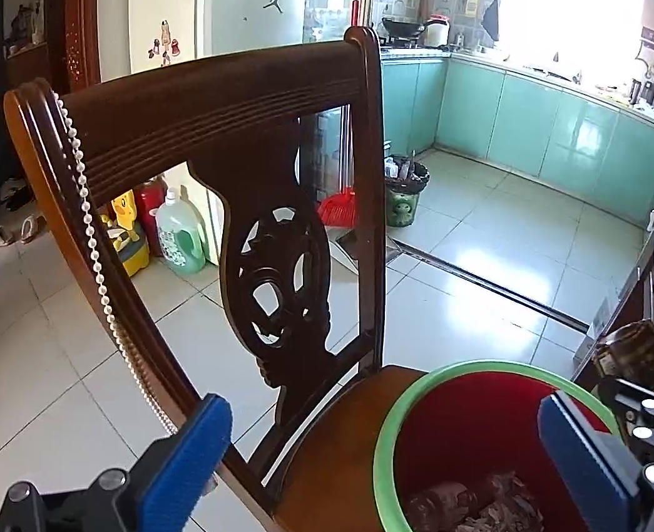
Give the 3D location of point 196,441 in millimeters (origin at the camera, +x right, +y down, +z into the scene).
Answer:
(-36, 45, 90)

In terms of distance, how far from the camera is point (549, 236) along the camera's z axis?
1.827 meters

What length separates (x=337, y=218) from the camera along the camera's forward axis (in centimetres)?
156.2

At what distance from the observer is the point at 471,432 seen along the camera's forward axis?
0.388m

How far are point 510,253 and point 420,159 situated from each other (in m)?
1.160

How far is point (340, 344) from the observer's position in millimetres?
1258

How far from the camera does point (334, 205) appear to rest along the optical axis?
153.3 cm

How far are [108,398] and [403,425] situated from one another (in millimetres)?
1126

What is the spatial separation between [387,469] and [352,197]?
1.358 m

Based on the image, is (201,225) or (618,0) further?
(618,0)

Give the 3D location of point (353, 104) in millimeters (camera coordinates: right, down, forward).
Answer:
(29, -207, 466)

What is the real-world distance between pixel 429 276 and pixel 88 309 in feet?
4.718

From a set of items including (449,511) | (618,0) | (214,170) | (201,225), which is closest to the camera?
(214,170)

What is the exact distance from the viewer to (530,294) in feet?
4.742

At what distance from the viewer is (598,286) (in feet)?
4.877

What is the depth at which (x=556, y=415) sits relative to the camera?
0.288ft

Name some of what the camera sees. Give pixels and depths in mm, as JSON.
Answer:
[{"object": "red bin", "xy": [499, 484], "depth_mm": 389}, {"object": "wooden chair", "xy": [327, 495], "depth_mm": 468}]
